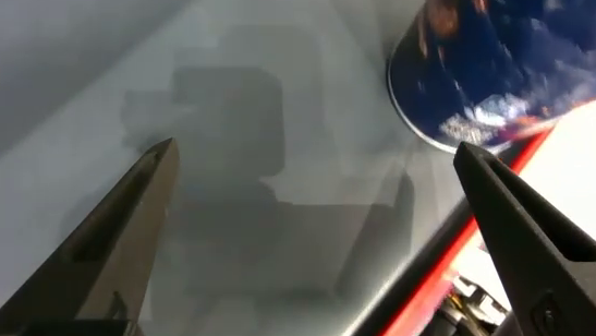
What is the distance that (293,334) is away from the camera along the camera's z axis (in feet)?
0.42

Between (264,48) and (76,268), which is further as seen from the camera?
(264,48)

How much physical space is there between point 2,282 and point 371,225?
0.14m

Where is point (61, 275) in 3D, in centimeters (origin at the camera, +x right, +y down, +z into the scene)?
(-4.8, 2.2, 7.2)

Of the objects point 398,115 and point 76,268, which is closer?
point 76,268

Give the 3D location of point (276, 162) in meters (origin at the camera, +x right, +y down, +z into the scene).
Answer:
(-0.009, -0.002, 0.143)

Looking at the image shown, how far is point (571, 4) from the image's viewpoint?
78mm

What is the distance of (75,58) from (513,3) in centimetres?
16.0

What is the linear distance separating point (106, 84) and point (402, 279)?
0.473 ft

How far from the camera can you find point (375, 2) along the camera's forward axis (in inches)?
6.34

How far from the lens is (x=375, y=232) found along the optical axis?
13.9 centimetres

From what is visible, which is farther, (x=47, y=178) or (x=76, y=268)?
(x=47, y=178)

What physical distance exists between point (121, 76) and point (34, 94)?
3.6 cm

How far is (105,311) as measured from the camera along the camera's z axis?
74 millimetres

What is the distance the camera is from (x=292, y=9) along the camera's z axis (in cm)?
15.9

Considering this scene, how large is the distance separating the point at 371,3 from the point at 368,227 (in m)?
0.10

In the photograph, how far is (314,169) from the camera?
143 mm

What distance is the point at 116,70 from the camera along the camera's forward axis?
0.489 ft

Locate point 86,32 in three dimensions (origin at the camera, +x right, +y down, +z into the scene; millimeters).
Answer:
(-92, -59, 152)

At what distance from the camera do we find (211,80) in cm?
15.0

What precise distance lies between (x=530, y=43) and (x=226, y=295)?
122 millimetres
